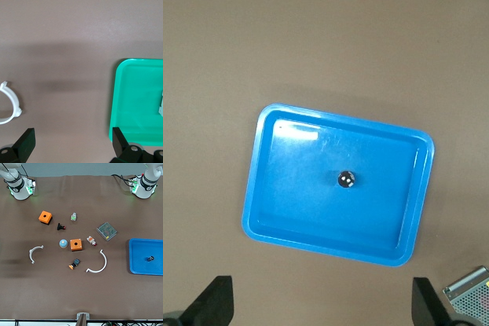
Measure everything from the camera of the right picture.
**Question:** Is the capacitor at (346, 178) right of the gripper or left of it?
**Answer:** right

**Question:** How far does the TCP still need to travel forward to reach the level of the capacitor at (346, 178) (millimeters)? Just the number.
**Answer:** 388

